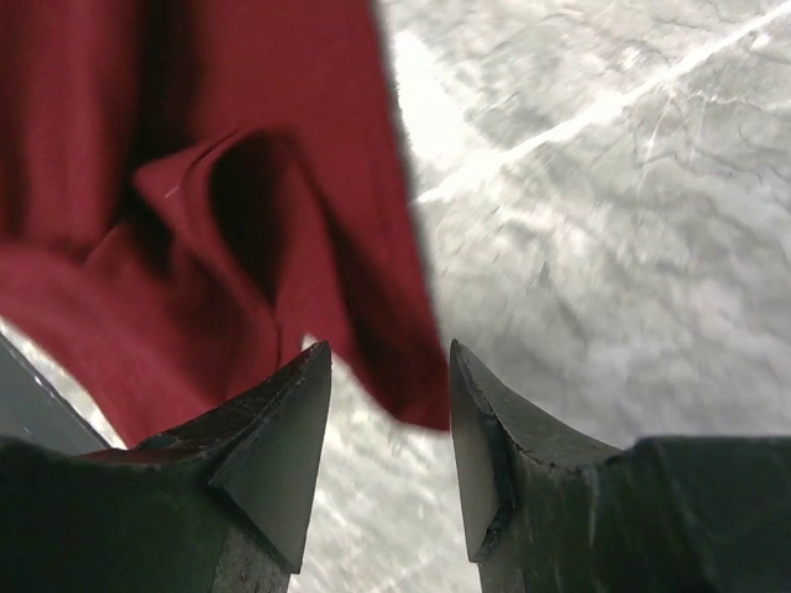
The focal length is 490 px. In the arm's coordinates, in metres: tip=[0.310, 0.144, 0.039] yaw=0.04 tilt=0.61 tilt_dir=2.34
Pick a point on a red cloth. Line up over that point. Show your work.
Red cloth: at (204, 213)
Going straight down, the gripper lands at: (420, 320)
Error right in the image ≈ -0.058 m
Error up in the image ≈ 0.040 m
Image right, in the arm's axes = (cos(yaw), sin(yaw)) = (cos(0.04), sin(0.04)) = (0.999, 0.040)
Image up, in the arm's axes = (-sin(yaw), cos(yaw)) = (-0.040, 0.999)
Move = error right * image right + error up * image up = -0.058 * (0.999, 0.040) + 0.040 * (-0.040, 0.999) = (-0.060, 0.038) m
New position = tip + move = (0.310, 0.144) + (-0.060, 0.038) = (0.250, 0.182) m
Length of the move = sqrt((-0.060)^2 + 0.038^2) = 0.071 m
Lined up before the move (within 0.02 m)? 0.071 >= 0.02, so no
